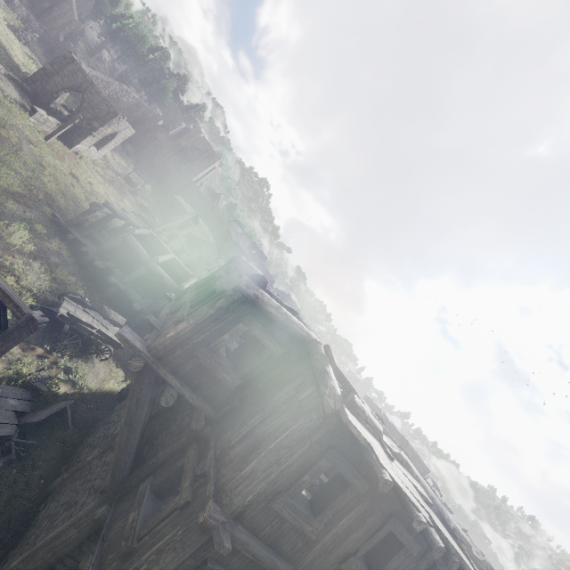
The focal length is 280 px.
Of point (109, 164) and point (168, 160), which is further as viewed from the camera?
point (168, 160)

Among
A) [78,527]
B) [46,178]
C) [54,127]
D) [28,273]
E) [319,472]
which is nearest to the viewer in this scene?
[319,472]

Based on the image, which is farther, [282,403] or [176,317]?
[176,317]

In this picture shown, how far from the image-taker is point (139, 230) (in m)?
18.0

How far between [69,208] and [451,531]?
24.8 m

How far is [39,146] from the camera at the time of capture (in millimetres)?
19750

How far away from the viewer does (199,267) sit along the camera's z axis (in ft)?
71.7

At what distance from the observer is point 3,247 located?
40.9ft

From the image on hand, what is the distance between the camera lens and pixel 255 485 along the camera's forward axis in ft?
15.7

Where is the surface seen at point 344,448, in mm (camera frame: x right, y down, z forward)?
(1089, 3006, 5242)

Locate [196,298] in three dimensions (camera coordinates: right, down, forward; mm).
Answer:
(-2529, 394, 8133)

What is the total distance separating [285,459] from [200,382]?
271 cm

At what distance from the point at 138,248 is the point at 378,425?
16.9 meters

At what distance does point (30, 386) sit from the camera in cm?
976

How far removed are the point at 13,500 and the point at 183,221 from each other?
18959 mm

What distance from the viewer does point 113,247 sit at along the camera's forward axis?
17406mm

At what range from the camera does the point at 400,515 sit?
5.97 meters

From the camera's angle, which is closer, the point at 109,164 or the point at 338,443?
the point at 338,443

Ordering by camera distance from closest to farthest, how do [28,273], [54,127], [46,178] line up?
[28,273]
[46,178]
[54,127]

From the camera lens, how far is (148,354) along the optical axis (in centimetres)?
608

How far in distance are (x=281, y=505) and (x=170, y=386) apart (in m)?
3.19

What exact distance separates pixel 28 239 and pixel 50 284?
7.72 ft

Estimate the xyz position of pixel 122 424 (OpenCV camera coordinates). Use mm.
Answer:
(-3618, 3102, 6344)
